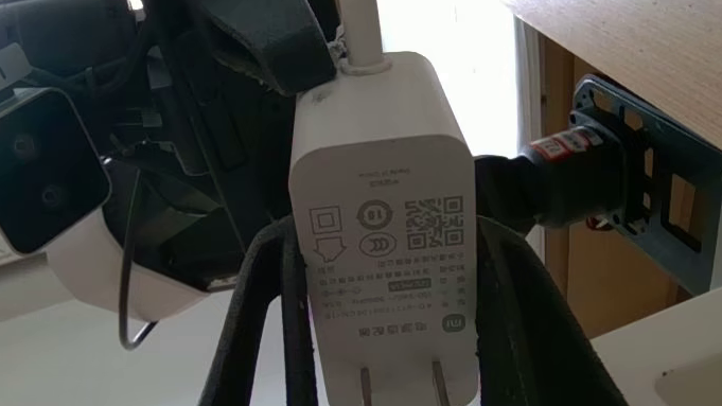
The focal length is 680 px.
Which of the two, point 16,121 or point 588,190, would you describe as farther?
point 588,190

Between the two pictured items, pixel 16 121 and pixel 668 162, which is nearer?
pixel 16 121

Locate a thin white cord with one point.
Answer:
(361,5)

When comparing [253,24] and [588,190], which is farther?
[588,190]

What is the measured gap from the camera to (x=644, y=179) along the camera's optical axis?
60.6 centimetres

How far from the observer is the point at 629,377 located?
13.61 inches

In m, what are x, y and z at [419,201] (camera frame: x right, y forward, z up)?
(0.010, 0.115, 0.000)

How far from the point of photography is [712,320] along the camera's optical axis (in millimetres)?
366

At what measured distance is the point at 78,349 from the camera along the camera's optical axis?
2.436m

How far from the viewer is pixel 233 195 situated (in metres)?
0.227

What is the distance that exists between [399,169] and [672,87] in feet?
1.231

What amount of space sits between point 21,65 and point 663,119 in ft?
1.552

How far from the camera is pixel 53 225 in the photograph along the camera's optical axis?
0.742 feet

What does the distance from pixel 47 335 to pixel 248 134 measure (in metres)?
2.623

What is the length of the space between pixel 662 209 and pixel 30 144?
52.4 cm

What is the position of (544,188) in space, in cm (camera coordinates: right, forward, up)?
(15.9, 60.7, 1.2)

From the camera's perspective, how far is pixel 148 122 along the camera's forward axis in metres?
0.240

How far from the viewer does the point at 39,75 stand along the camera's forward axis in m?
0.227
